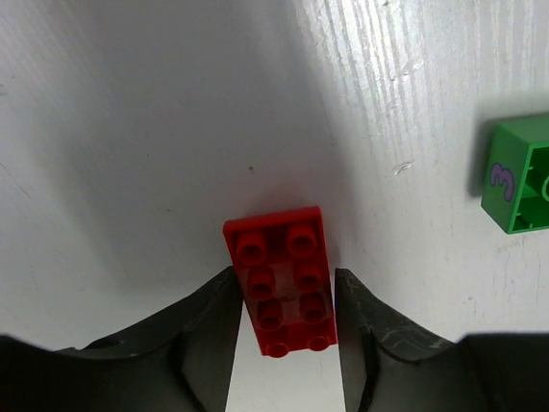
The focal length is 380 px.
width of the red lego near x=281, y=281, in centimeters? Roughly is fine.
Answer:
The width of the red lego near x=281, y=281 is 3cm.
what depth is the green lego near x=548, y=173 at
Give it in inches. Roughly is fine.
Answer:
Seen from the camera, the green lego near x=548, y=173 lies at a depth of 5in.
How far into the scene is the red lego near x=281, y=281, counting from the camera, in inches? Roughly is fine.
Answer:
The red lego near x=281, y=281 is at a depth of 5in.
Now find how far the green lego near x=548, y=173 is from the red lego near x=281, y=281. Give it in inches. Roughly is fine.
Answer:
Going straight from the red lego near x=281, y=281 to the green lego near x=548, y=173 covers 4in.
